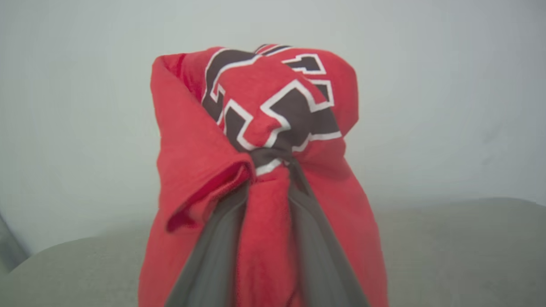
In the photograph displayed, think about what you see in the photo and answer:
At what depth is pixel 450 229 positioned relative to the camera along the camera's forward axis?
1.350 feet

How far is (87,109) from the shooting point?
1.595 feet

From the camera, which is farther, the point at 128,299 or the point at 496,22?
the point at 496,22

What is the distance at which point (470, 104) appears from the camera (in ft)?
1.795

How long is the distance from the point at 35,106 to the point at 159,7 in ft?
1.207

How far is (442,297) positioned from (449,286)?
0.089 feet

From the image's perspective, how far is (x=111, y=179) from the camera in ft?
1.829

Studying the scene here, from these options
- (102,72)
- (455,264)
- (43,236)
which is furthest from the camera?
(43,236)

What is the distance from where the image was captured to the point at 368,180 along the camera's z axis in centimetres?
61.1

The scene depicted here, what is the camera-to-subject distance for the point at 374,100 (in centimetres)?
52.5

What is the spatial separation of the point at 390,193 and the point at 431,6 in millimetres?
480

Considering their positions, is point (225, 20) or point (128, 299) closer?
point (128, 299)

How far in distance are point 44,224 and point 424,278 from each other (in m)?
0.918

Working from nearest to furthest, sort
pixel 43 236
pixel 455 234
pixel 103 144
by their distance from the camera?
1. pixel 455 234
2. pixel 103 144
3. pixel 43 236

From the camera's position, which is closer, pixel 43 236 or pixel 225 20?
pixel 225 20

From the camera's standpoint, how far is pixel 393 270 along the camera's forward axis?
1.063ft

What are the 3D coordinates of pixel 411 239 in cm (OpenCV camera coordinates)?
(24.9, 15.5, 38.8)

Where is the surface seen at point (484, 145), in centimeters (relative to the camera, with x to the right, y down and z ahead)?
(61.1, -2.2, 59.9)

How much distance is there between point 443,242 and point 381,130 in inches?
11.14

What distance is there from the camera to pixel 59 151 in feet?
1.704

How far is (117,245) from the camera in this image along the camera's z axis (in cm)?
38.6

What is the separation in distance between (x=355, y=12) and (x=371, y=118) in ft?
0.804

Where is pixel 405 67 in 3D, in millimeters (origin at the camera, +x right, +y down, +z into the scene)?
(314, -204, 500)
